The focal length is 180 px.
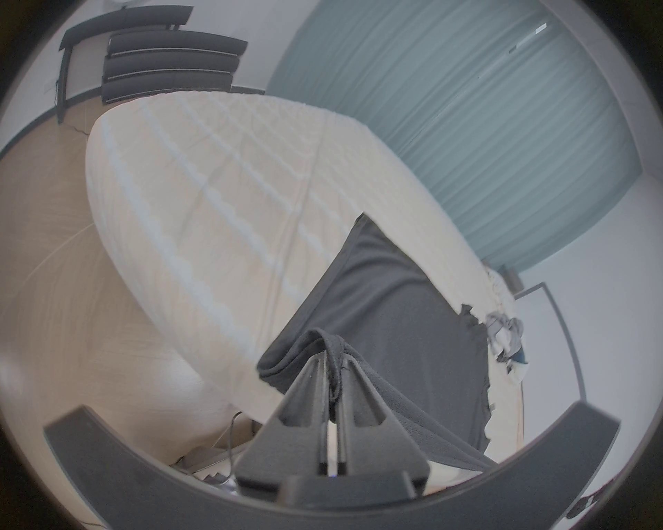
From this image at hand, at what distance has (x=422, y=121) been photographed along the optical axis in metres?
1.132

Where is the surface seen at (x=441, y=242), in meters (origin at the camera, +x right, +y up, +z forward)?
(0.443, 0.092, 0.647)

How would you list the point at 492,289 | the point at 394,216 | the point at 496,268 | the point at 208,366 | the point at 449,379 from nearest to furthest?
the point at 208,366, the point at 449,379, the point at 394,216, the point at 492,289, the point at 496,268

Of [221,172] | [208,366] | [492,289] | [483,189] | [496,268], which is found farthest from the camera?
[496,268]

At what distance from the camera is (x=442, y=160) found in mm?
1244

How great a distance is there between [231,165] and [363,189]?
0.304m

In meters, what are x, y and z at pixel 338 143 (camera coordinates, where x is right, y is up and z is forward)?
(0.023, 0.390, 0.509)

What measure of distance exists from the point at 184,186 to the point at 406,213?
0.553 m

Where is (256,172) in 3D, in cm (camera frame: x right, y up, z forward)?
(-10.9, 13.5, 23.3)

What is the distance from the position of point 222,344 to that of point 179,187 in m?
0.173

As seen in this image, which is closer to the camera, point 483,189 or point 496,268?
point 483,189

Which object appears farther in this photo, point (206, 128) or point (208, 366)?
point (206, 128)

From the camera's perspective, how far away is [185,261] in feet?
0.442

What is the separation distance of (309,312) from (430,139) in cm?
171.3

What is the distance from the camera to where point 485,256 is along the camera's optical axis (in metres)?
1.503

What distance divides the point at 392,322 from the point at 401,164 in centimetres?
110.9

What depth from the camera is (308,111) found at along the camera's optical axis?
522 mm

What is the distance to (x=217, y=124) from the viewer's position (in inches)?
9.09

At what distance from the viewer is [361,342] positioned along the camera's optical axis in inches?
7.94

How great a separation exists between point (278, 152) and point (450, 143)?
5.185 feet

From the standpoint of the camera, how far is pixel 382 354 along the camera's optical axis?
0.690 ft

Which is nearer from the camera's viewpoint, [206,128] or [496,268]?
[206,128]

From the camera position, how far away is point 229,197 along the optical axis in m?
0.188
